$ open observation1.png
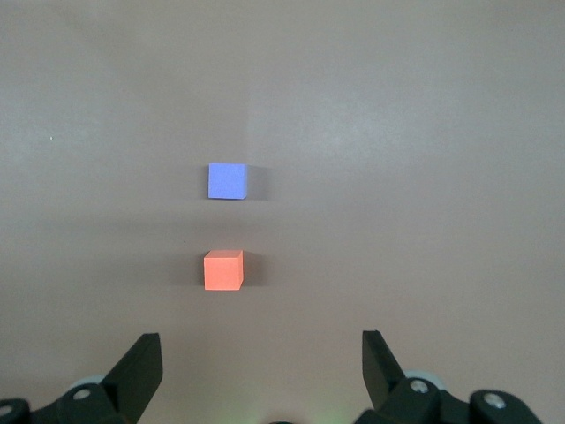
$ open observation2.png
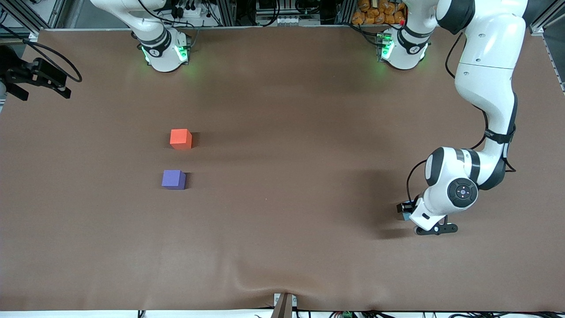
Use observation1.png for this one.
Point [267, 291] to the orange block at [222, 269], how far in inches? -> approximately 5 inches
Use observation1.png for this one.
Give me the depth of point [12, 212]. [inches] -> approximately 26 inches
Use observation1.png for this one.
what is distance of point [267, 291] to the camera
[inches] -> approximately 27 inches
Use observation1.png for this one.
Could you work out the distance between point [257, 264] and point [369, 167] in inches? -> approximately 11 inches
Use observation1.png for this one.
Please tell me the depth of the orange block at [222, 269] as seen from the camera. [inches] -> approximately 24 inches
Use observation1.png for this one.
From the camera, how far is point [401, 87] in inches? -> approximately 24 inches
